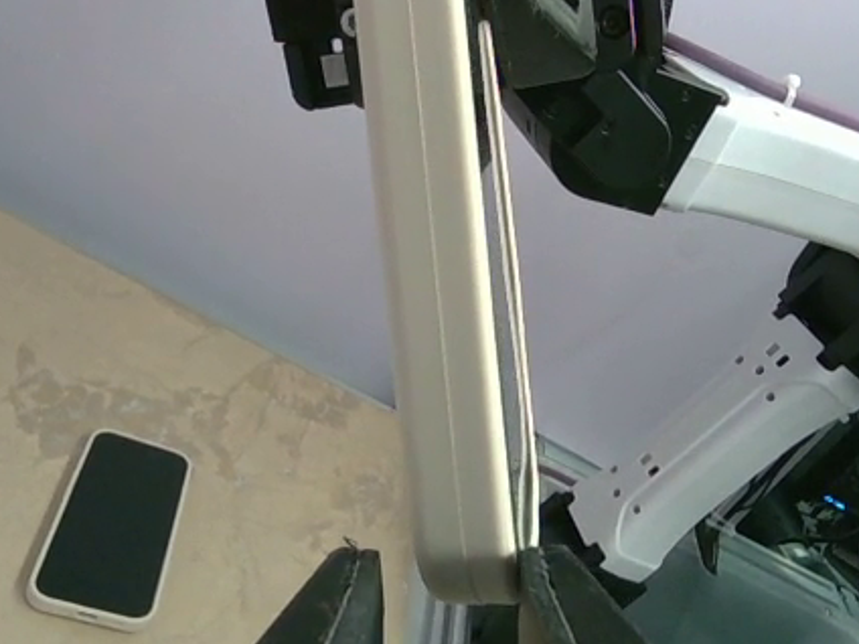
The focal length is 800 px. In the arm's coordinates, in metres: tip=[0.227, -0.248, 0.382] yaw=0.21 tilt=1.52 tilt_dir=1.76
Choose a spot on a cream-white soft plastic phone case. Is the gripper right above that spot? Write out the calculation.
Cream-white soft plastic phone case: at (473, 511)
Spot straight below the gripper: (449, 590)
Gap right in the image ~ -0.003 m
Gap up in the image ~ 0.001 m
Image right, in the arm's axes = (cos(yaw), sin(yaw)) = (cos(0.21), sin(0.21)) = (0.978, 0.208)
Image up, in the arm's axes = (-sin(yaw), cos(yaw)) = (-0.208, 0.978)
Move = gap right * image right + gap up * image up = -0.003 * (0.978, 0.208) + 0.001 * (-0.208, 0.978) = (-0.003, 0.000) m
Goal = tip + move = (0.227, -0.248) + (-0.003, 0.000) = (0.224, -0.248) m
Distance to move = sqrt((-0.003)**2 + 0.000**2) = 0.003 m
Lined up (within 0.02 m)? 0.003 < 0.02, so yes
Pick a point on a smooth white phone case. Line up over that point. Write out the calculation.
Smooth white phone case: at (67, 610)
Spot straight below the gripper: (449, 590)
Gap right in the image ~ -0.061 m
Gap up in the image ~ 0.249 m (measured parallel to the ground, though from here the point appears below the landing spot)
Image right, in the arm's axes = (cos(yaw), sin(yaw)) = (cos(0.21), sin(0.21)) = (0.978, 0.208)
Image up, in the arm's axes = (-sin(yaw), cos(yaw)) = (-0.208, 0.978)
Move = gap right * image right + gap up * image up = -0.061 * (0.978, 0.208) + 0.249 * (-0.208, 0.978) = (-0.111, 0.231) m
Goal = tip + move = (0.227, -0.248) + (-0.111, 0.231) = (0.116, -0.017) m
Distance to move = sqrt((-0.111)**2 + 0.231**2) = 0.256 m
Lined up already (within 0.02 m)? 0.256 >= 0.02, so no
